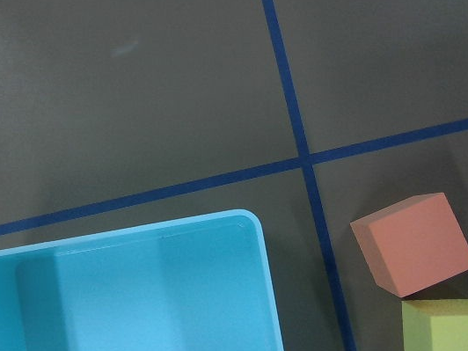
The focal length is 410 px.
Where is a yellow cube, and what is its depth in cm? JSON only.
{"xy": [456, 345], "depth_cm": 31.1}
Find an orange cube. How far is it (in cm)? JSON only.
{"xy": [413, 243], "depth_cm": 31.9}
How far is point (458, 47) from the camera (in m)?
0.380
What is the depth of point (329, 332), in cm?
37.6
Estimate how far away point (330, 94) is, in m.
0.385
